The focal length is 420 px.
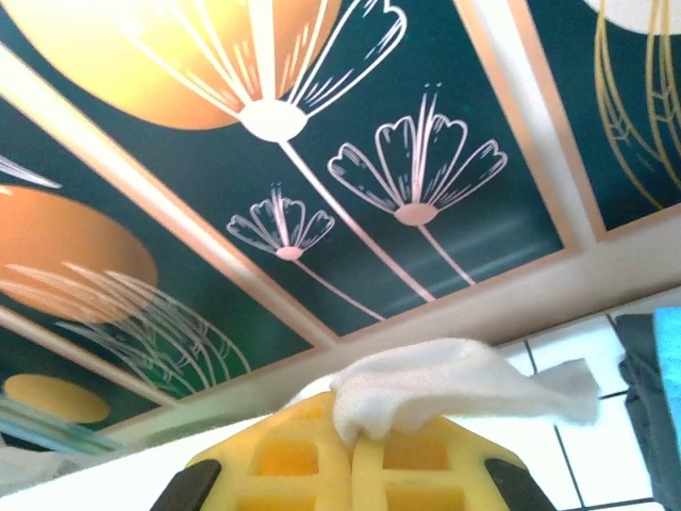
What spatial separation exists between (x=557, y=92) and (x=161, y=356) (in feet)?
2.00

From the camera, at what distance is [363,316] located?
0.55 meters

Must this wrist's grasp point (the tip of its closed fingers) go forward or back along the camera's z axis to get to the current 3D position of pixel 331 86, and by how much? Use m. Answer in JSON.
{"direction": "forward", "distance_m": 0.256}

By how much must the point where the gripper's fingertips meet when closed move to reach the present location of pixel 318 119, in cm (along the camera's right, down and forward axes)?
(-2.1, -15.8, 27.6)

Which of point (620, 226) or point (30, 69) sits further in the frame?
point (620, 226)

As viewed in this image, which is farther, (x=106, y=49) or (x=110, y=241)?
(x=110, y=241)

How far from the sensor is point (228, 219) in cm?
45.1

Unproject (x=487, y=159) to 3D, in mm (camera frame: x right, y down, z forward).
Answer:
(138, -94, 391)

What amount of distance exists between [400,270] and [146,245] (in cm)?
29.5

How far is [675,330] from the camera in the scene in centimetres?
39.2

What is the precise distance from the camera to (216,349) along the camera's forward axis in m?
0.62

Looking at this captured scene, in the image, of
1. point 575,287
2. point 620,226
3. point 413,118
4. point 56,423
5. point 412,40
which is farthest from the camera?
point 56,423

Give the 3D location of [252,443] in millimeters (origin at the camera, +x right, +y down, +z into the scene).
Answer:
(-14, 30, 69)

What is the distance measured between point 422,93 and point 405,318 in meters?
0.30

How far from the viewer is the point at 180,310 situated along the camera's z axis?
0.56 meters

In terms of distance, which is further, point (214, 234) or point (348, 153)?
point (214, 234)

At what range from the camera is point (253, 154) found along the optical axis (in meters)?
0.40

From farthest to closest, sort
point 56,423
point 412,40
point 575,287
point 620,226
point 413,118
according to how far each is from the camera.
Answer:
point 56,423
point 575,287
point 620,226
point 413,118
point 412,40

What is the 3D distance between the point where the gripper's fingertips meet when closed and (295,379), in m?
0.60

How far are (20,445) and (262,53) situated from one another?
2.774 ft

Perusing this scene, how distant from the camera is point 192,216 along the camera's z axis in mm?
448

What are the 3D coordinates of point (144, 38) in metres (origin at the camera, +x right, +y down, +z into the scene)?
(-0.154, -0.173, 0.326)

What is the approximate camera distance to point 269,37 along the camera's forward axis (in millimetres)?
323

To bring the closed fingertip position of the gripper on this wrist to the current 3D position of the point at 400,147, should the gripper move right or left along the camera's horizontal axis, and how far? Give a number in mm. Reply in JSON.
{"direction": "right", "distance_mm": 53}

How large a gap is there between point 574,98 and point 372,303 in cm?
30.9

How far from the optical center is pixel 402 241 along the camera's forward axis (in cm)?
46.3
